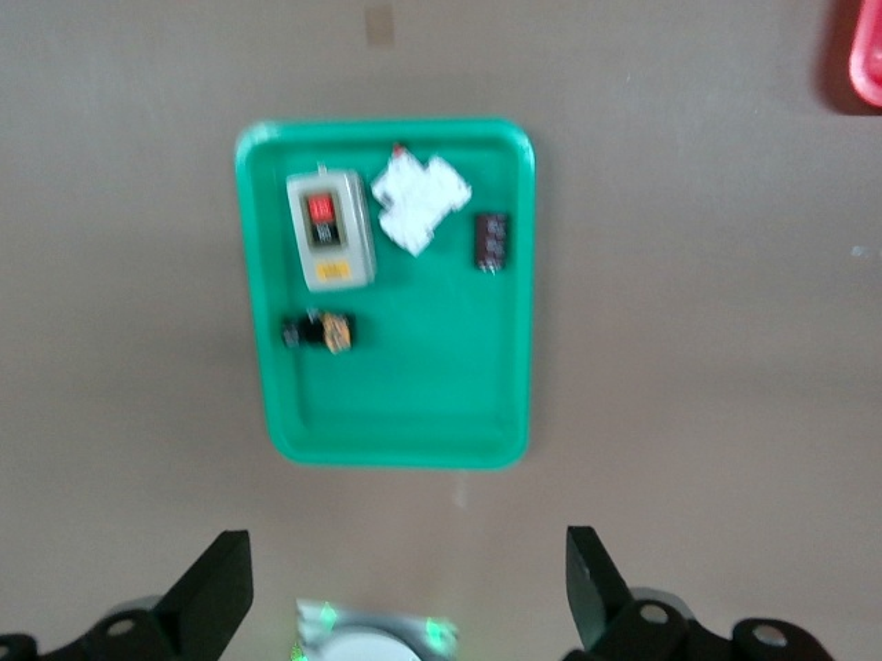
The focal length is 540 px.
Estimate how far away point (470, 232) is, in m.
0.496
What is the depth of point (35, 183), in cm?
51.4
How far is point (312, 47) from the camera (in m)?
0.458
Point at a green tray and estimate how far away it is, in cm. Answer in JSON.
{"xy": [430, 389], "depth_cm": 54.9}
